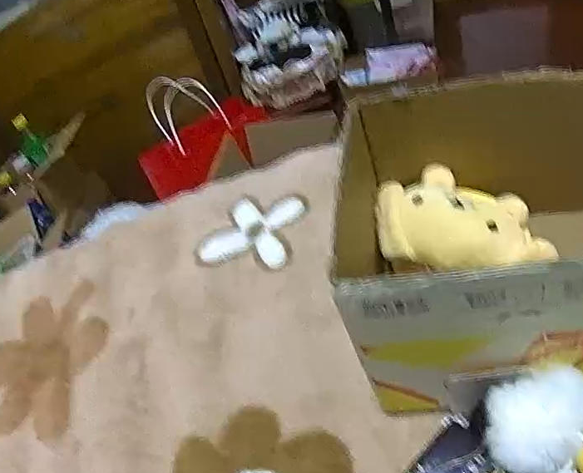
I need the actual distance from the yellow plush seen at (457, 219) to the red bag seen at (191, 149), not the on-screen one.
Roughly 67.4 cm
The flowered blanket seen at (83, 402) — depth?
Roughly 34.7 cm
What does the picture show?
A yellow plush sits in an open cardboard box on a beige flowered blanket, with a white fluffy ball nearby and a red bag and other clutter behind.
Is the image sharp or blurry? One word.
Blurry
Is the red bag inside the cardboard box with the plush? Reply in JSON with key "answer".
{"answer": "no"}
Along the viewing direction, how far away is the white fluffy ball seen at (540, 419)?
Roughly 19.1 cm
